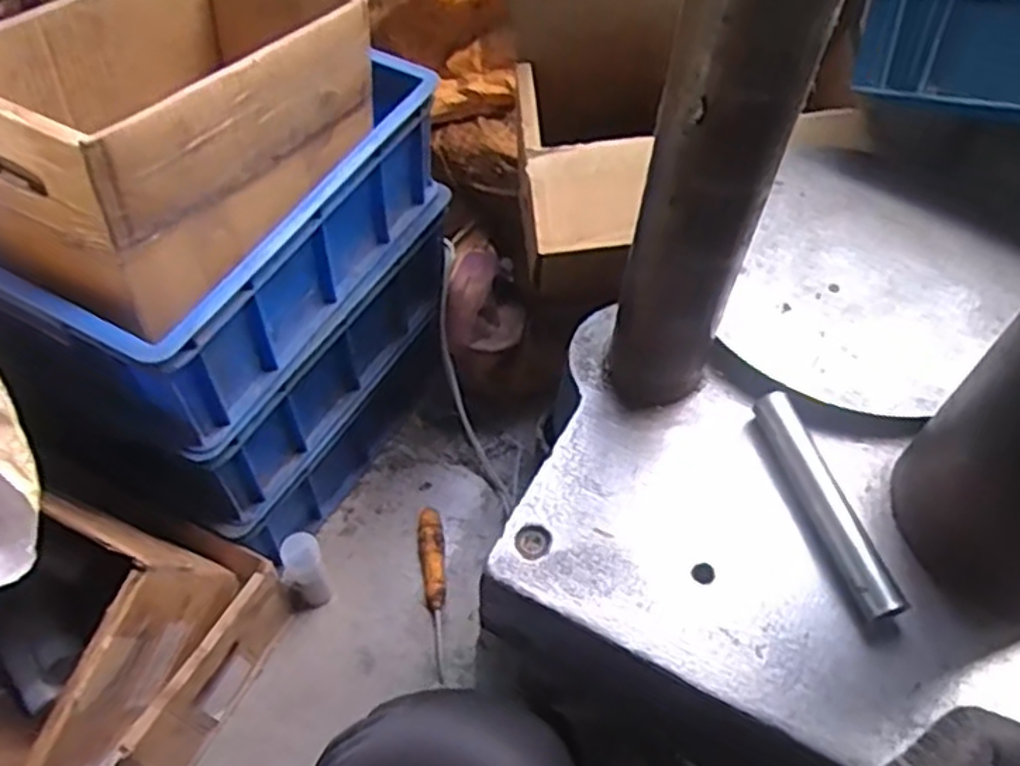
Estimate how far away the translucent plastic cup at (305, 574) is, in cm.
87.2
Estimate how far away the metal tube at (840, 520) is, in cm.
49.8
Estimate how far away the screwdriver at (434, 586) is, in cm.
91.5
